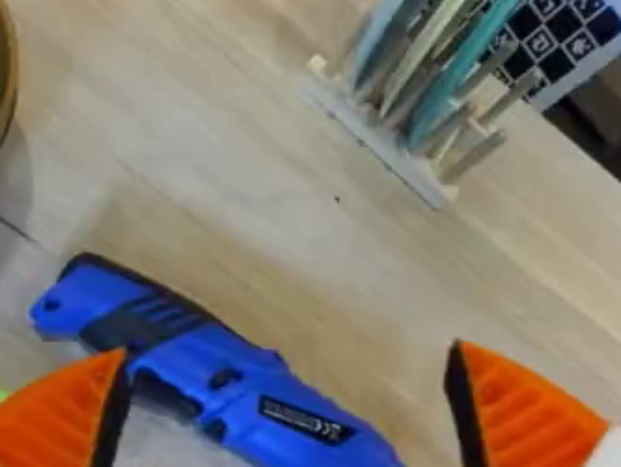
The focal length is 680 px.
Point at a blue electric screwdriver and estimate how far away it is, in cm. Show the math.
Position in the image: (213, 378)
Edges: (217, 439), (269, 351)
Apparent span = √((269 − 217)² + (439 − 351)²) = 102 px
Actual span ≈ 4.9 cm
Depth = focal length × actual span ÷ apparent span = 680 × 4.9 ÷ 102 = 32.7 cm
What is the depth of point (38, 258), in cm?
33.6
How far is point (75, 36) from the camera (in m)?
0.379
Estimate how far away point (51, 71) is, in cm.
36.7
